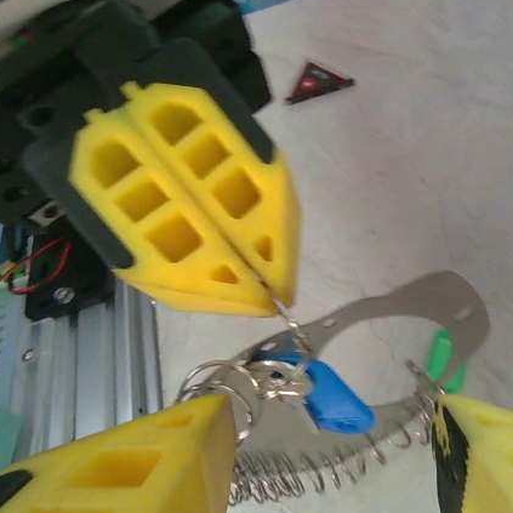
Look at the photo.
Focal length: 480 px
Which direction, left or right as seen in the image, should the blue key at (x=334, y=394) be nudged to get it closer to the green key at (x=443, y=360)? Right.
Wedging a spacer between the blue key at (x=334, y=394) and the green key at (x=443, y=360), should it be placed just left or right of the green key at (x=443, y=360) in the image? Left.
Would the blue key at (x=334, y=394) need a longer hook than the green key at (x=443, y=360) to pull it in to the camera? No.
